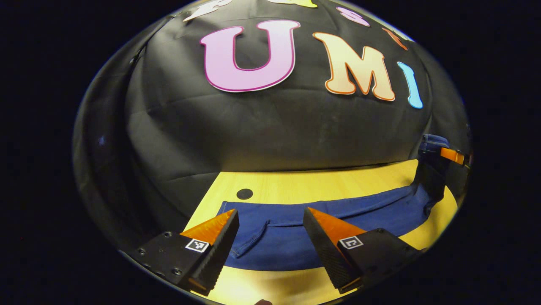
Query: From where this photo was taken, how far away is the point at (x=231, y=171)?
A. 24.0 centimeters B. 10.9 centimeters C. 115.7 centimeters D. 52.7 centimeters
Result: D
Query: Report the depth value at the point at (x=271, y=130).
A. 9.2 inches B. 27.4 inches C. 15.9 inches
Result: C
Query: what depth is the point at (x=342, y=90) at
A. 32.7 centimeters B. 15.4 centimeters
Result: A
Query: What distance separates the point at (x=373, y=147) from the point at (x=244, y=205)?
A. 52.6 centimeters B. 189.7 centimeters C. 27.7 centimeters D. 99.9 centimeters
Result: A
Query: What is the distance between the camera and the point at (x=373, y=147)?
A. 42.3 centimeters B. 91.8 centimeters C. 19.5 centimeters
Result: A
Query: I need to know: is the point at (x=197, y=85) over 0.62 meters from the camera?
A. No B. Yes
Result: A
